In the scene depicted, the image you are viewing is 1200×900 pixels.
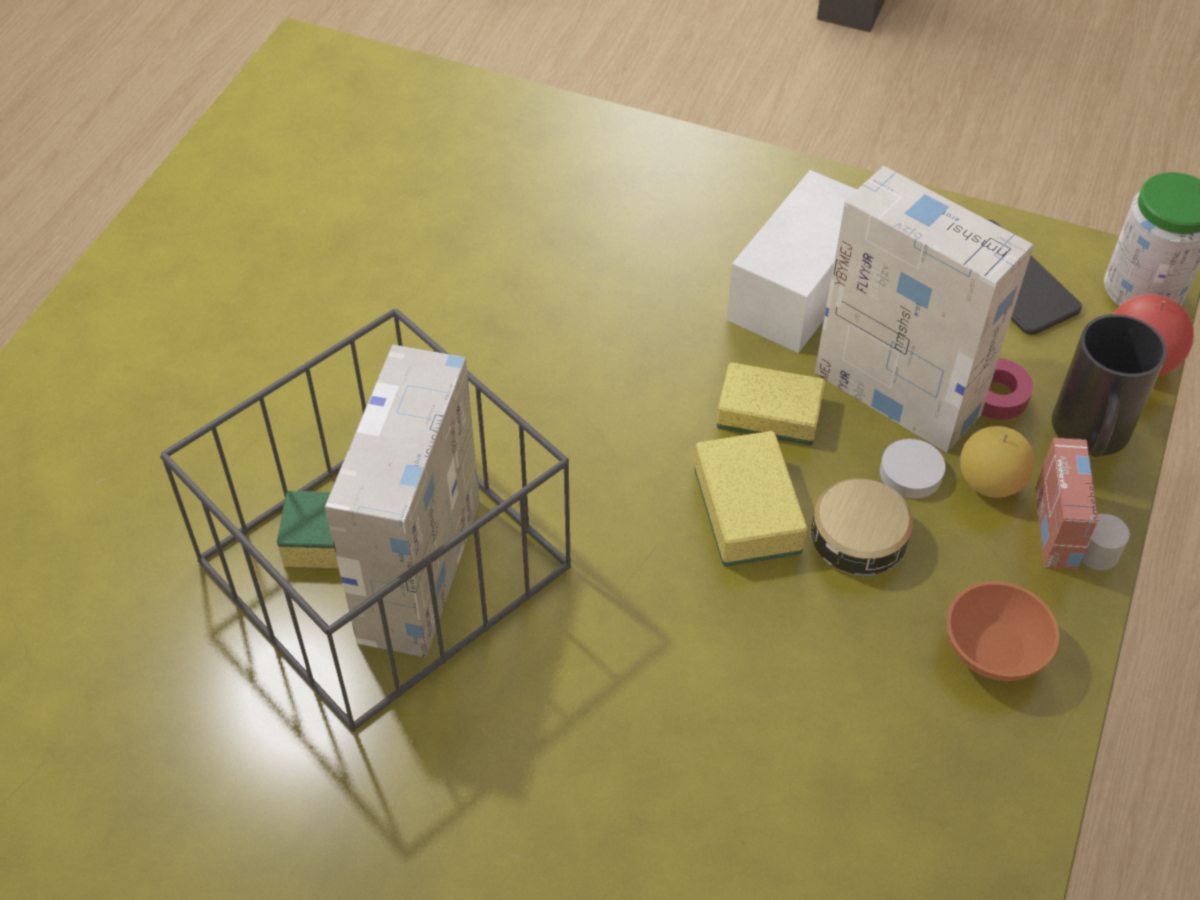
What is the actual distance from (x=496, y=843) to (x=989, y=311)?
1.922ft

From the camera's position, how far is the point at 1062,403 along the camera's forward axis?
141.9 centimetres

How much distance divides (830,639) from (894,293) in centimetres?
30.3

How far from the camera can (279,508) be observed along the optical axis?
1.380 m

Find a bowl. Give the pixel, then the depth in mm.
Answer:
(1002, 630), 1307 mm

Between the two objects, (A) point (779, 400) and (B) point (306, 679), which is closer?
(B) point (306, 679)

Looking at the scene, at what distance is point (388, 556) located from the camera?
1182mm

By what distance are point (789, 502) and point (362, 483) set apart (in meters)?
0.390

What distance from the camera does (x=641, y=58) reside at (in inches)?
112.78

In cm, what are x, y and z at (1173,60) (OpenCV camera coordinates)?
(106.0, -72.0, 286.7)

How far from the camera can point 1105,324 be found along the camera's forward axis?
54.77 inches

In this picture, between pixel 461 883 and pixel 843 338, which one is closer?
pixel 461 883

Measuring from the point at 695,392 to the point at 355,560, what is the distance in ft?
1.367

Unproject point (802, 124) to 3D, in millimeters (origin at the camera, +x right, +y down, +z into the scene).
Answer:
(359, -577, 2752)

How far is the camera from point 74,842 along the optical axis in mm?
1192

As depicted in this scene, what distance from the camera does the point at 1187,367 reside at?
7.884 ft

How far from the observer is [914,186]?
1.323 metres

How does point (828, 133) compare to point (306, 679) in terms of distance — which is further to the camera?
point (828, 133)
